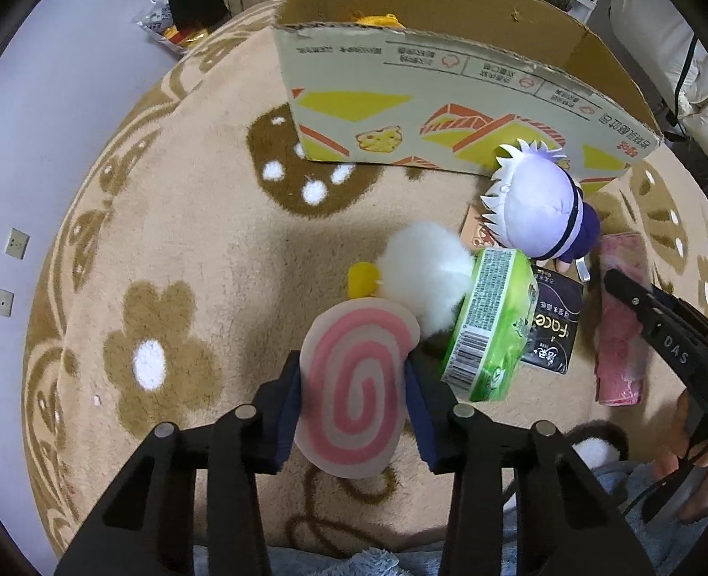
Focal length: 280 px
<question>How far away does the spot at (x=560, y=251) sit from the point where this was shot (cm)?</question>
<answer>about 14.7 centimeters</answer>
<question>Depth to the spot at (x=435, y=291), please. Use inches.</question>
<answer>about 5.0 inches</answer>
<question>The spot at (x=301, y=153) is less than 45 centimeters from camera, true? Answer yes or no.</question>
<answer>yes</answer>
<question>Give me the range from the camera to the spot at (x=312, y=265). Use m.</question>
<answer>about 0.173 meters</answer>
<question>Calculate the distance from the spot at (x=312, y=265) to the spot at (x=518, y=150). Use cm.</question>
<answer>about 15.0 centimeters</answer>
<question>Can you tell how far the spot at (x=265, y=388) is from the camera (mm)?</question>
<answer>about 90 millimeters</answer>
